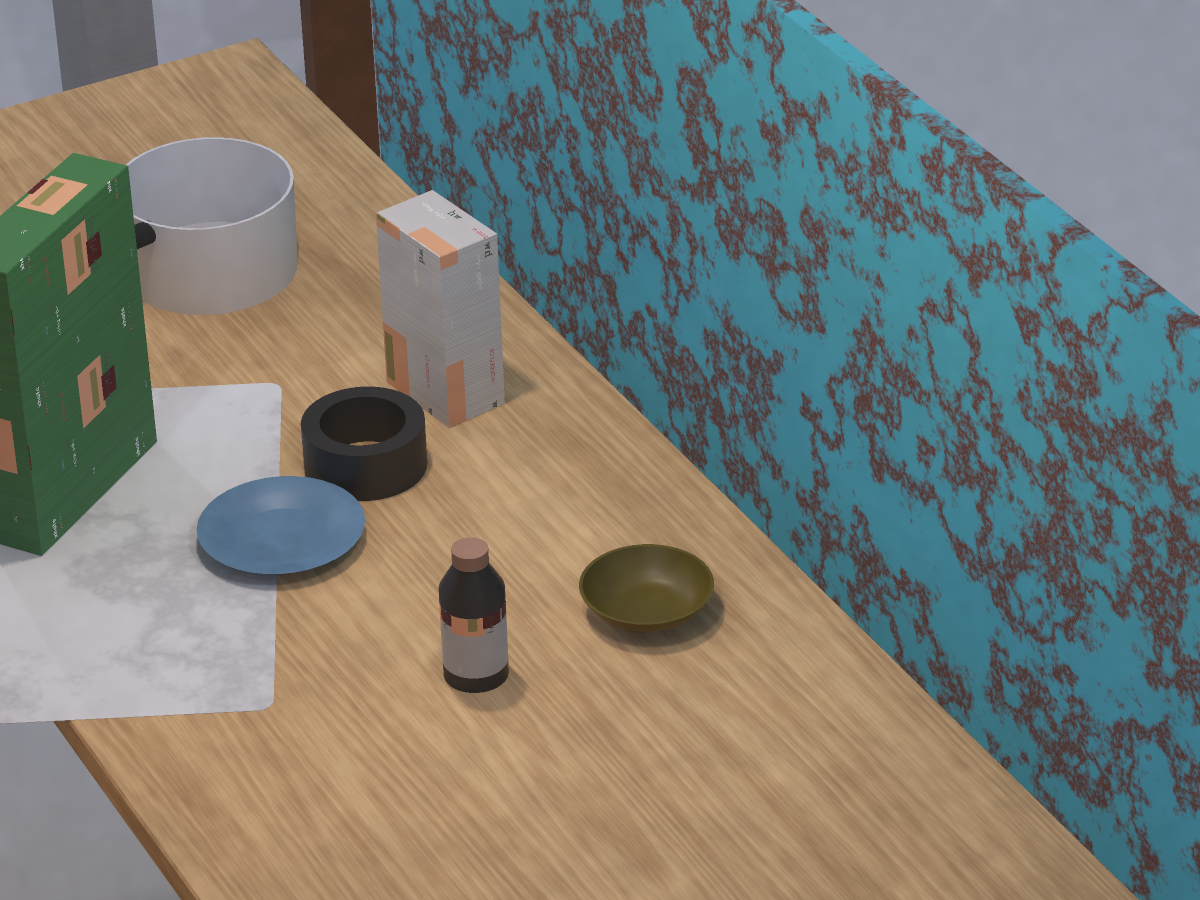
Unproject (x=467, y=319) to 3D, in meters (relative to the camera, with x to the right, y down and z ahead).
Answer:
(-0.117, -0.115, 3.551)

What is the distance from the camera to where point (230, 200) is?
12.731 feet

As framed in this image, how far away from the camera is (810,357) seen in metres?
3.591

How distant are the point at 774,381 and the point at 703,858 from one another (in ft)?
2.256

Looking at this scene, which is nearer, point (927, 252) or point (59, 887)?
point (927, 252)

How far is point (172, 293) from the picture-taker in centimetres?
375.6

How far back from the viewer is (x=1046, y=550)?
3309mm

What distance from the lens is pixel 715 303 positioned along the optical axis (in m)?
3.734

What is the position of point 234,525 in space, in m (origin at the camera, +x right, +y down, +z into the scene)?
(-0.316, 0.065, 3.472)

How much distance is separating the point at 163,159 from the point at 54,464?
1.654 feet

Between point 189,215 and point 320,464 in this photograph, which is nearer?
point 320,464

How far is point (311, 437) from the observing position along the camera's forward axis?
11.503ft

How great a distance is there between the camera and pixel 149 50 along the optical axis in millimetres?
5034

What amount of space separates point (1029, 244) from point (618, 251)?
0.779m

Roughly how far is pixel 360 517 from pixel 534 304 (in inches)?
27.74

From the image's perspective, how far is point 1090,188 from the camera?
17.471 ft

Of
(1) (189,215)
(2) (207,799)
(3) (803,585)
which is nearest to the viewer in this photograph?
(2) (207,799)
